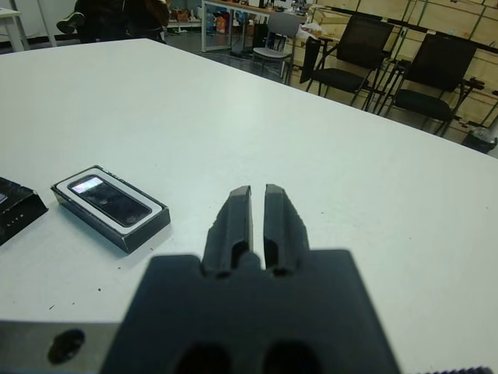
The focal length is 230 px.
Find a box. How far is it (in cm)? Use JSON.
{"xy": [128, 237], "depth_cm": 19.4}
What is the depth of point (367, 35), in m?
2.29
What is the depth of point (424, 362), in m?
0.17
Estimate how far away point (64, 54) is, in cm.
60.2
